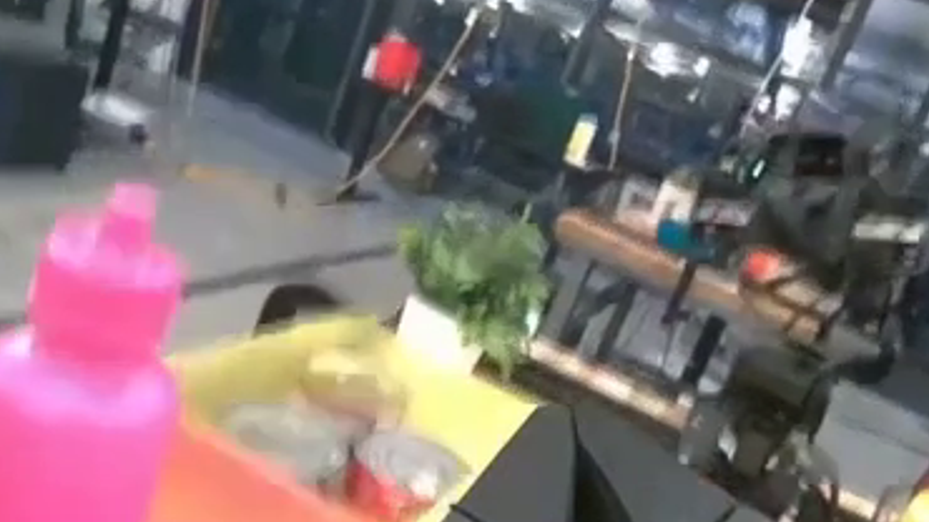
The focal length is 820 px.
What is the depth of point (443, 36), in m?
5.054
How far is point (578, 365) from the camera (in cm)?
100.1
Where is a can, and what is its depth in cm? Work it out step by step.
Pixel: (287, 432)
Endpoints: (229, 418), (347, 461)
Span in the image = √((347 - 229)² + (461 - 418)²) = 126 px
Real span ≈ 7.9 cm
Depth = focal length × real span / span in the image = 820 × 7.9 / 126 = 51.4 cm
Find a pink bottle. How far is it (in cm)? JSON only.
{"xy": [71, 392], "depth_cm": 27.6}
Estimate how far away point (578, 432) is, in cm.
9.7
